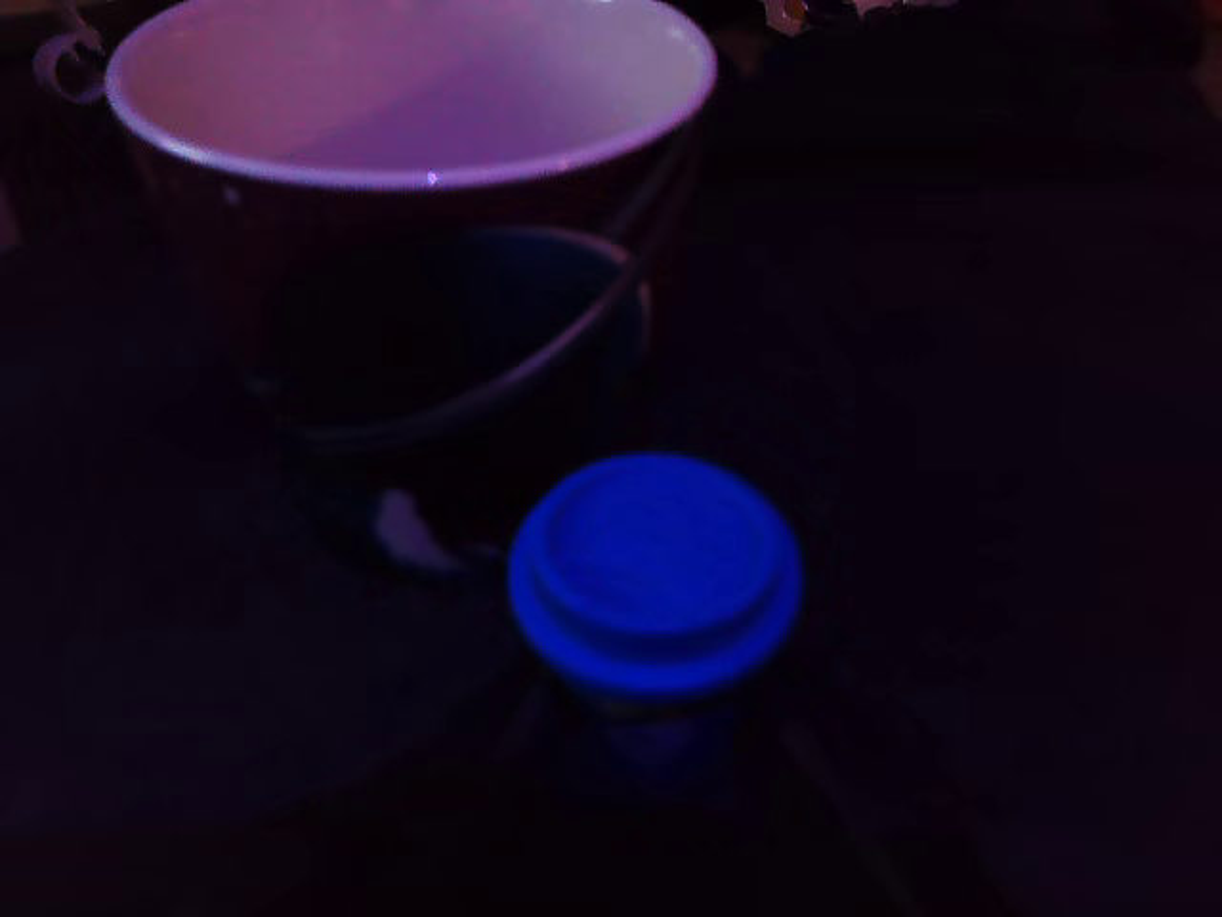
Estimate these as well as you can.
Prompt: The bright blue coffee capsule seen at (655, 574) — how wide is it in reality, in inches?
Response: 1.4

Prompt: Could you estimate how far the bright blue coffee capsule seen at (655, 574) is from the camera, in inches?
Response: 4.1

